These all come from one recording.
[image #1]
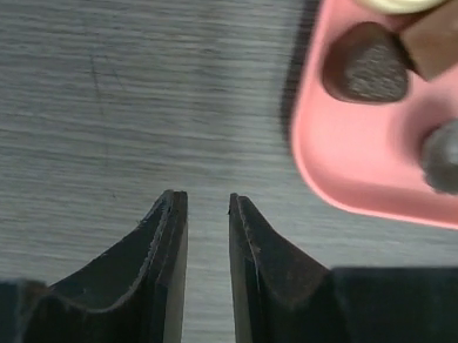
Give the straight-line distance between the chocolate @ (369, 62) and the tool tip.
7 centimeters
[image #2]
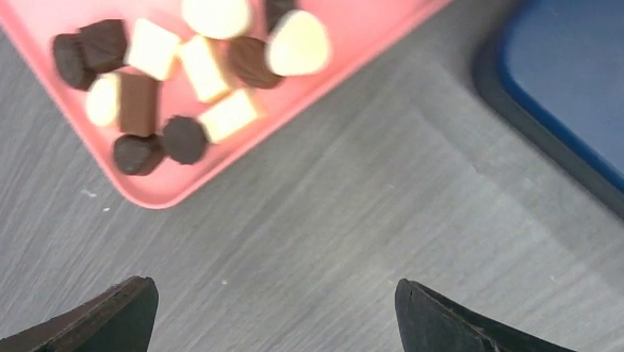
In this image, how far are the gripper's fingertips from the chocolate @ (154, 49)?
17 centimeters
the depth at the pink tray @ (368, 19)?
22 centimeters
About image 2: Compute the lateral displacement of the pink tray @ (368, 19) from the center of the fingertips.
right 5 centimeters
